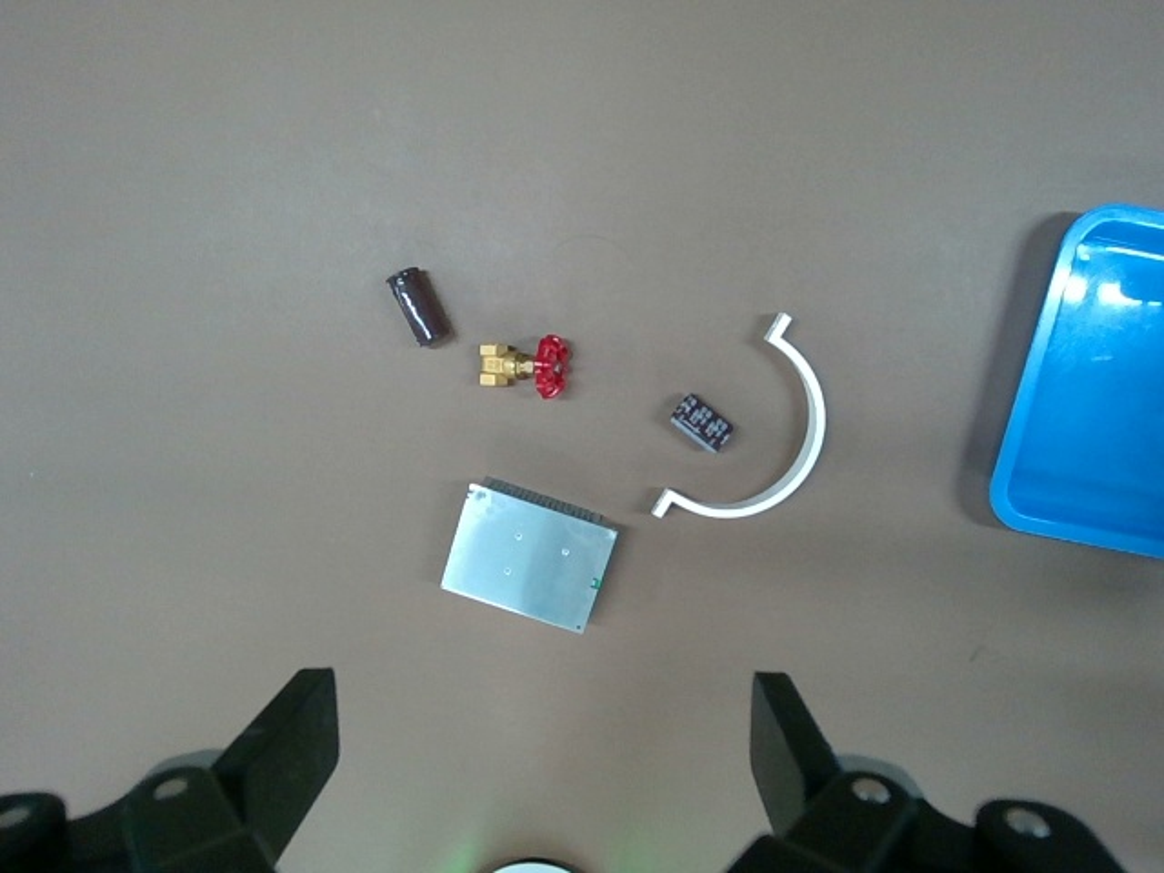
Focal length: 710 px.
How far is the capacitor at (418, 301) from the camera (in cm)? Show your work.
Real size ≈ 6.3 cm
Opposite edges: (403, 271), (438, 341)
Apparent size = sqrt((438 - 403)^2 + (341 - 271)^2) = 78 px
Depth = focal length * real size / apparent size = 710 * 6.3 / 78 = 57.3 cm
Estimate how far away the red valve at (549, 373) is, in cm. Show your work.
Real size ≈ 5.1 cm
Opposite edges: (546, 397), (556, 335)
Apparent size = sqrt((556 - 546)^2 + (397 - 335)^2) = 63 px
Depth = focal length * real size / apparent size = 710 * 5.1 / 63 = 57.5 cm
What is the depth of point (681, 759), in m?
0.664
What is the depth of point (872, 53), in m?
0.550
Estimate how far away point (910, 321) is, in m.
0.584
